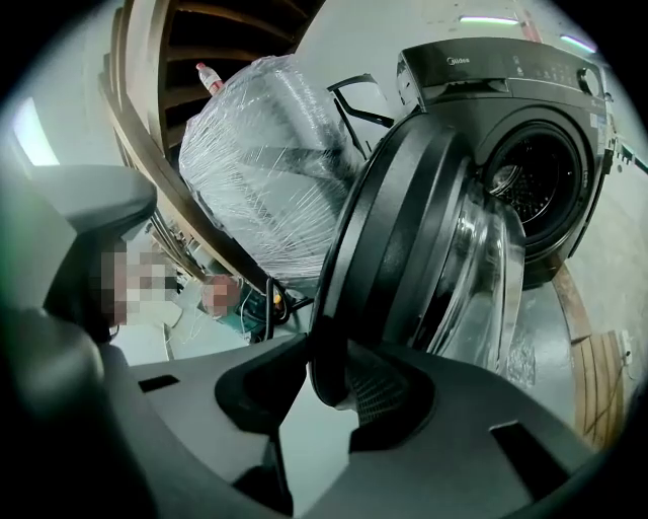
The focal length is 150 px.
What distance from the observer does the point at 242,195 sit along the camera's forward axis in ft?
1.588

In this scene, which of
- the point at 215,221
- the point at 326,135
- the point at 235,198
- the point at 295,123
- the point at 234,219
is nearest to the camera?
the point at 295,123

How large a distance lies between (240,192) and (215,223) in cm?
38.7

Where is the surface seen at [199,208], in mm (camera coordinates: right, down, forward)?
(-851, -353, 822)

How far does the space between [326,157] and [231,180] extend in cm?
33.8

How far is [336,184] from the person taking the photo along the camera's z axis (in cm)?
44.3

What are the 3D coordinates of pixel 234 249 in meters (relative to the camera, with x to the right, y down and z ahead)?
(-0.685, -0.083, 1.029)

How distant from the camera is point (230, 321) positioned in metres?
0.793

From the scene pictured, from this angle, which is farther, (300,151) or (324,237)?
(324,237)

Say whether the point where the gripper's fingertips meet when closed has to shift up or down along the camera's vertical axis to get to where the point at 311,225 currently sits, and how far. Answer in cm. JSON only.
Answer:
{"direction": "up", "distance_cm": 17.7}

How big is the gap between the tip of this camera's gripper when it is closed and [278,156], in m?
0.476

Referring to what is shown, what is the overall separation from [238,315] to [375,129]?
148.5 cm

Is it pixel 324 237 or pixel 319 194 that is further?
pixel 324 237

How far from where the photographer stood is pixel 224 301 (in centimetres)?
75.4

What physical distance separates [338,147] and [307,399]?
1.047 metres

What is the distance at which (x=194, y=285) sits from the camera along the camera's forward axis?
2446mm

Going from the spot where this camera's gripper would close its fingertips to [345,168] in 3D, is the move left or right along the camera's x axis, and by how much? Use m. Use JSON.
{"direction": "right", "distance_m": 0.067}

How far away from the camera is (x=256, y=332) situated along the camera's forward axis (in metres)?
0.908

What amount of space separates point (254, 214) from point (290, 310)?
2.138 feet

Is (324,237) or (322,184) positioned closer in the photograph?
(322,184)

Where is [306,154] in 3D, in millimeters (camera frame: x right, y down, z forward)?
(-61, -310, 392)

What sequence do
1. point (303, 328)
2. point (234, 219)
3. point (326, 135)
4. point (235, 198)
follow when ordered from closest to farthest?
point (326, 135)
point (235, 198)
point (234, 219)
point (303, 328)

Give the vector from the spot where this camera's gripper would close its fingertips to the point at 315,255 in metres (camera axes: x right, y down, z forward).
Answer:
(-0.041, -0.074, 0.515)

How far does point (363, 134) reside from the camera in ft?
2.853

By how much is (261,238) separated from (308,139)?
0.424 meters

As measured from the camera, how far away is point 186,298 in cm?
227.0

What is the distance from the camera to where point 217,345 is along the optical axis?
1.114 meters
